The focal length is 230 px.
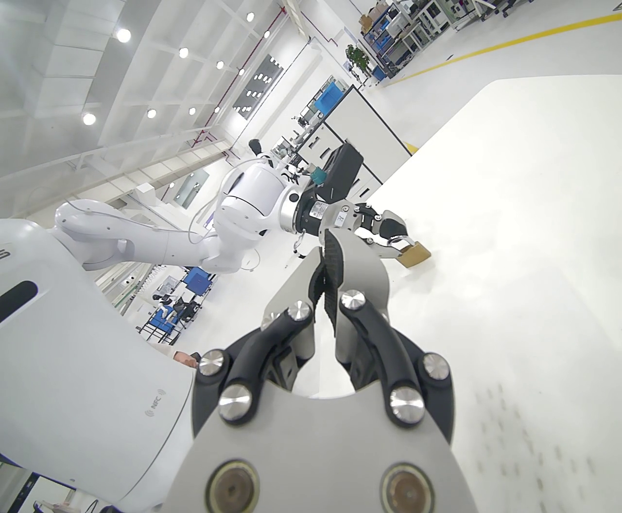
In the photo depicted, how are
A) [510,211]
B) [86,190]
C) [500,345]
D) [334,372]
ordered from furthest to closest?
[86,190] > [334,372] > [510,211] > [500,345]

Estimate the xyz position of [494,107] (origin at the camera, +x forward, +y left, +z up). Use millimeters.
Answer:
(441, -361, 274)

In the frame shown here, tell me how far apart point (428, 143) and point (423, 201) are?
0.232m

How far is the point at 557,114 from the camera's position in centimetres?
30.2

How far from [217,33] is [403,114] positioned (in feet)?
12.687

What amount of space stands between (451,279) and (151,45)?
4.986m

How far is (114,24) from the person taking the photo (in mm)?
2445

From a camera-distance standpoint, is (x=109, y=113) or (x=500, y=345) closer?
(x=500, y=345)

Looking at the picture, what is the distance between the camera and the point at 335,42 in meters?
5.346

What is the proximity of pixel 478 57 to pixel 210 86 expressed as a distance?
205.67 inches

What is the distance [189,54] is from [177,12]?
0.862m

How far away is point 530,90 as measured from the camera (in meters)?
0.380

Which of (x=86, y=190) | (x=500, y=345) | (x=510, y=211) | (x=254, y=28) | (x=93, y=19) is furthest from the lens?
(x=254, y=28)

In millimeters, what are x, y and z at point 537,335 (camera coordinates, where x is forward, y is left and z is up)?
(181, -187, -77)

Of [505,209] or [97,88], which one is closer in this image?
[505,209]

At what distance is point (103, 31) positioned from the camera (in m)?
2.387

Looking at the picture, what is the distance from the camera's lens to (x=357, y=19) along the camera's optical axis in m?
4.817

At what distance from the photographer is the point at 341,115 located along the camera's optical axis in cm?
215.2

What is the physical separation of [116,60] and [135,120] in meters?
1.333

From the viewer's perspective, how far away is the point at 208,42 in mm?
4110

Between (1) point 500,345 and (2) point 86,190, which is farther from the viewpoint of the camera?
(2) point 86,190

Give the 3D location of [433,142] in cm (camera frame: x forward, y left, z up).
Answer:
(56.7, -29.6, 25.3)

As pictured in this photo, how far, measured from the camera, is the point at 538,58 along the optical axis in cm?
160.8
